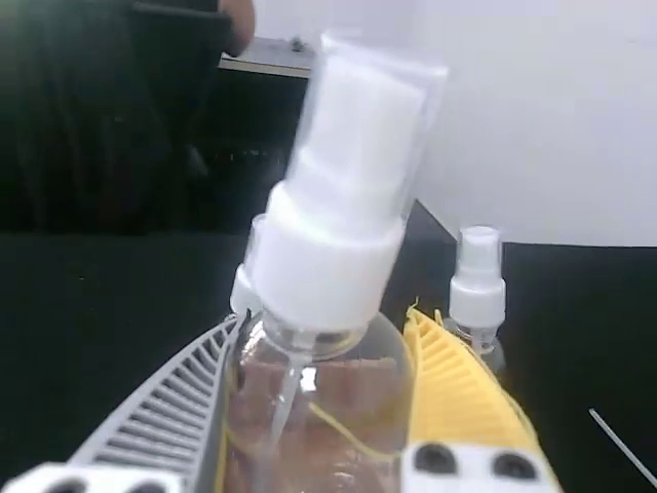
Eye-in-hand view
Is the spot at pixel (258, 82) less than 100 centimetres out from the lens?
no

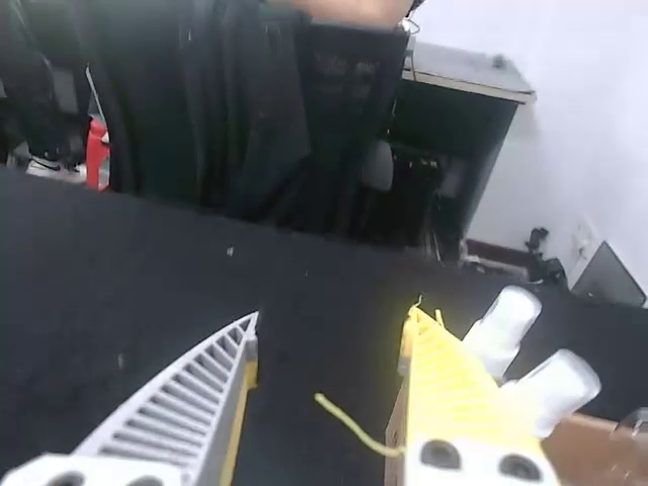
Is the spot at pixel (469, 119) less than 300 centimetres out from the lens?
yes

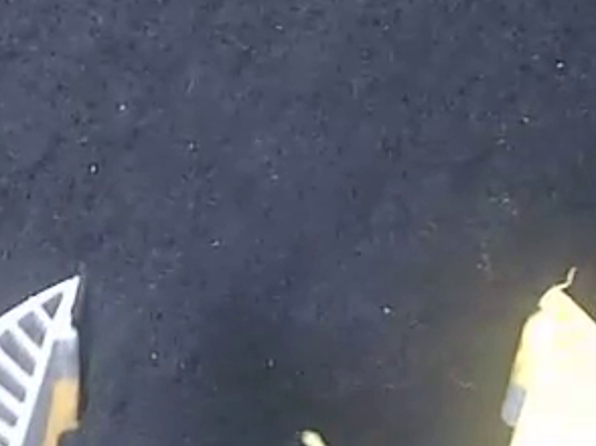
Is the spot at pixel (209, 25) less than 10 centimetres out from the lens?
no

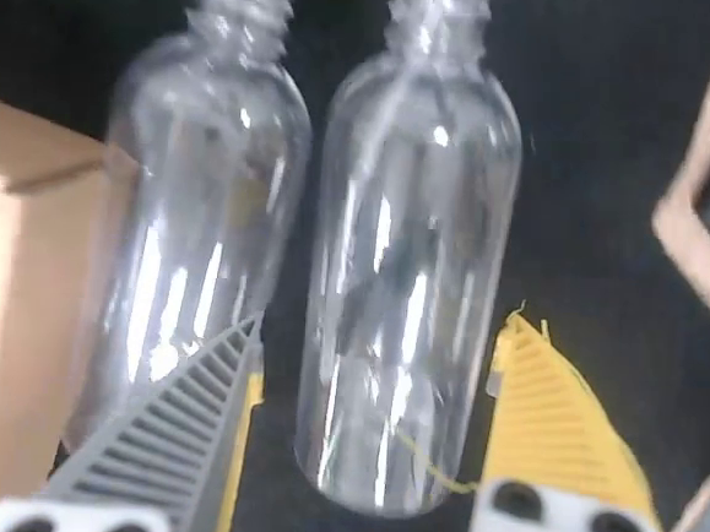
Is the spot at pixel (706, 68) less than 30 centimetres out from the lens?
yes

